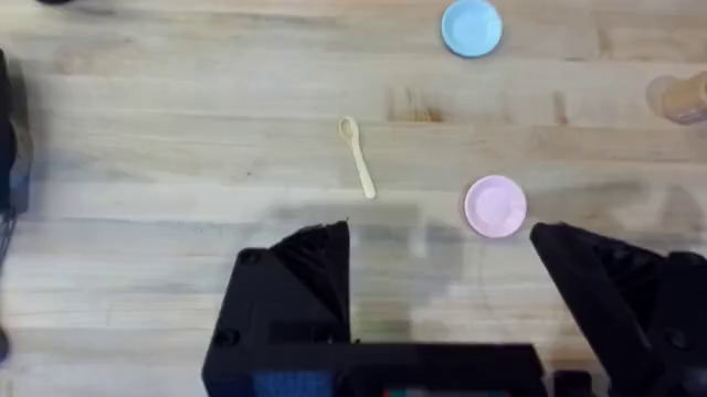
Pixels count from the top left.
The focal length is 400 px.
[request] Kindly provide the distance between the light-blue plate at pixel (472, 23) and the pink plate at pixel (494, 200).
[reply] 234 mm
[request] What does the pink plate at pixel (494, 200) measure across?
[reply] 78 mm
